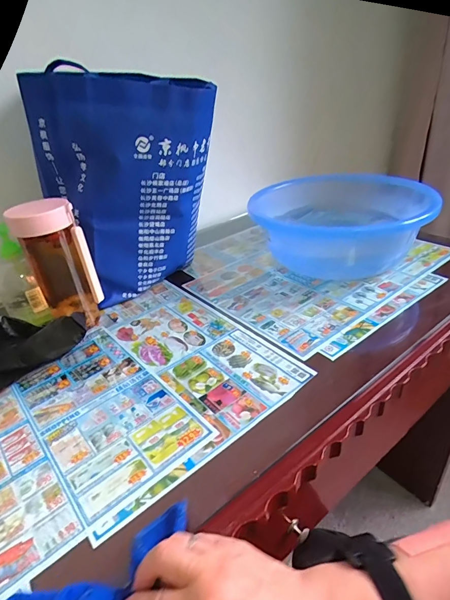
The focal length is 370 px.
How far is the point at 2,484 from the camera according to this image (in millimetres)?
369

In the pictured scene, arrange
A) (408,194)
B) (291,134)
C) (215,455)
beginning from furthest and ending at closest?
(291,134), (408,194), (215,455)

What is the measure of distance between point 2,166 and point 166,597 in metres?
0.68

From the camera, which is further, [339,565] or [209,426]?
[209,426]

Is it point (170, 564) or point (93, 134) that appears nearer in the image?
point (170, 564)

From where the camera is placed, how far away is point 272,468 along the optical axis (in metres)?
0.36

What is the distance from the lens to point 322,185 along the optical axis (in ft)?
2.55

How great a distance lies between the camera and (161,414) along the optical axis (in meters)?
0.43

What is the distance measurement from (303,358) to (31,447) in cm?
33.7

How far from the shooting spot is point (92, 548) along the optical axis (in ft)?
1.02

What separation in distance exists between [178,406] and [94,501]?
128mm

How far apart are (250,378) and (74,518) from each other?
0.23 metres

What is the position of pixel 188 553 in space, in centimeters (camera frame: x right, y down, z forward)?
(-2.6, 17.9, 25.9)

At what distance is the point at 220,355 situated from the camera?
0.50 metres

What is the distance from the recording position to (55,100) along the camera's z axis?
493 mm

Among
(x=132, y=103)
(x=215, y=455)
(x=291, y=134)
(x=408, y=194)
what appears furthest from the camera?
(x=291, y=134)

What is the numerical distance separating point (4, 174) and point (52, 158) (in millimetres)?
162

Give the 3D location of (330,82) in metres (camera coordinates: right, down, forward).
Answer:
(0.197, -0.407, 0.689)

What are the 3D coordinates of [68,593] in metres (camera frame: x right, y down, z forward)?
(-0.113, 0.212, 0.266)

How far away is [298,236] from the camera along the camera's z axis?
582mm

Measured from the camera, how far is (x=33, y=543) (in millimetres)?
318

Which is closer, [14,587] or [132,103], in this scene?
[14,587]

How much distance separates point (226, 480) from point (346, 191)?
63.7 centimetres
